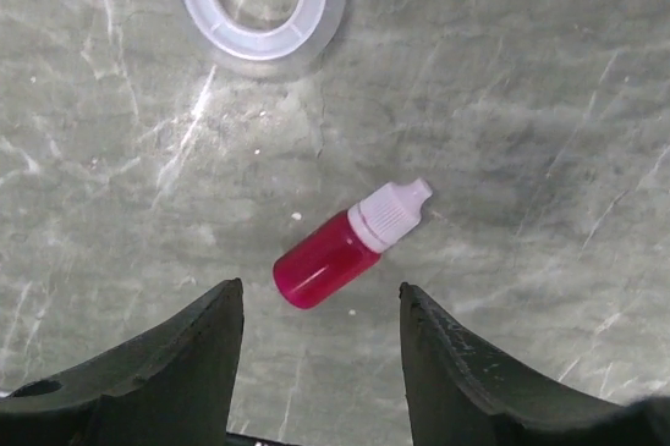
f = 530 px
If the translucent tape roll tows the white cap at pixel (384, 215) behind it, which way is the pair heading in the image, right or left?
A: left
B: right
A
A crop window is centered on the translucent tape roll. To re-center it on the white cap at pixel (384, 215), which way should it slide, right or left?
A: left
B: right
B
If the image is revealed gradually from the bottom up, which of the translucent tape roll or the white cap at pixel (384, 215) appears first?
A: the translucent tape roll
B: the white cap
B
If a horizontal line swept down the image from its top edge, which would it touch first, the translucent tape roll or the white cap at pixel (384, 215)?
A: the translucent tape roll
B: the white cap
A
